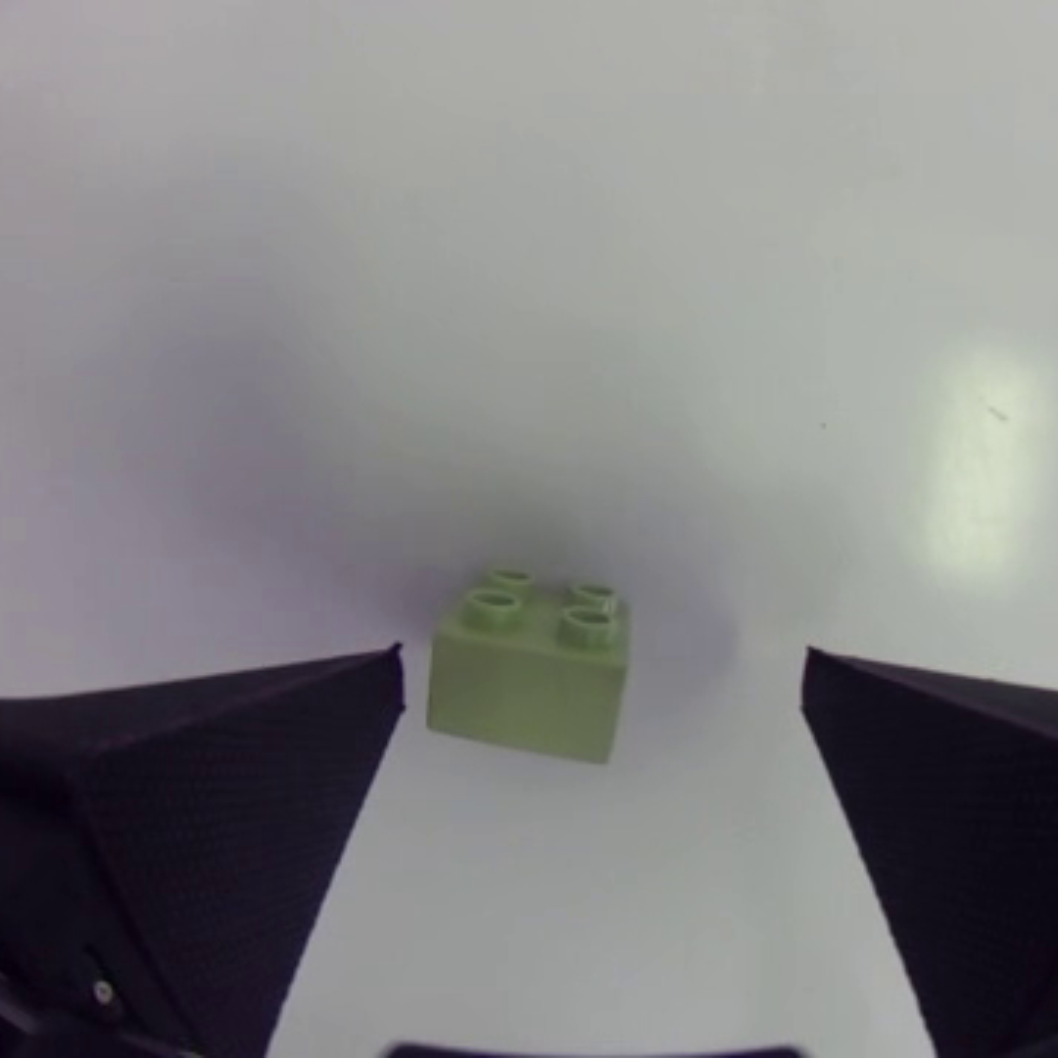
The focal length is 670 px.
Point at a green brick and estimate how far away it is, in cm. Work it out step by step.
Location: (530, 645)
Edges: (432, 646), (623, 679)
Apparent size = √((623 − 432)² + (679 − 646)²) = 194 px
Real size ≈ 3.1 cm
Distance = focal length × real size ÷ apparent size = 670 × 3.1 ÷ 194 = 10.7 cm
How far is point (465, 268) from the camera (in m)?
0.126
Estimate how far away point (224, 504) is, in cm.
13.5
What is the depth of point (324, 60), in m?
0.120
